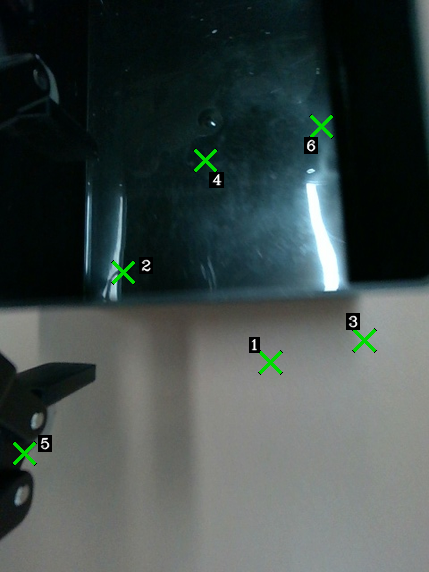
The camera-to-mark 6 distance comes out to 28.3 centimeters.
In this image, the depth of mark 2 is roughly 28.4 centimeters.
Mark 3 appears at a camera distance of 25.9 centimeters.
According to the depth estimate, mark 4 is 29.1 centimeters from the camera.
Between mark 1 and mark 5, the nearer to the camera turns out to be mark 5.
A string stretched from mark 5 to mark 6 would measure 29.5 centimeters.
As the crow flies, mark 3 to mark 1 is 7.2 centimeters.
